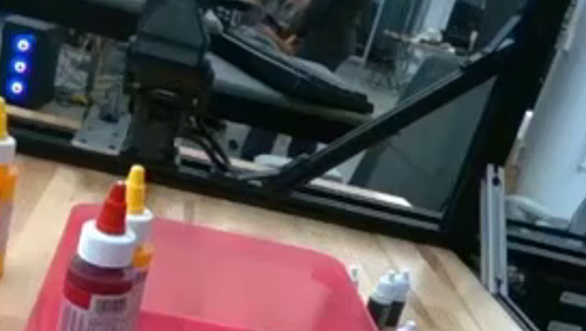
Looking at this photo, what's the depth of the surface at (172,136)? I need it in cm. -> I'd estimate 77.0 cm.
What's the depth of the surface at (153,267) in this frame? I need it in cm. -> Approximately 48.9 cm.
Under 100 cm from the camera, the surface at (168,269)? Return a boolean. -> True
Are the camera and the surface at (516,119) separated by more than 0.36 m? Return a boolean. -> True
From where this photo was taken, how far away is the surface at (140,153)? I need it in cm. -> 78.5 cm.
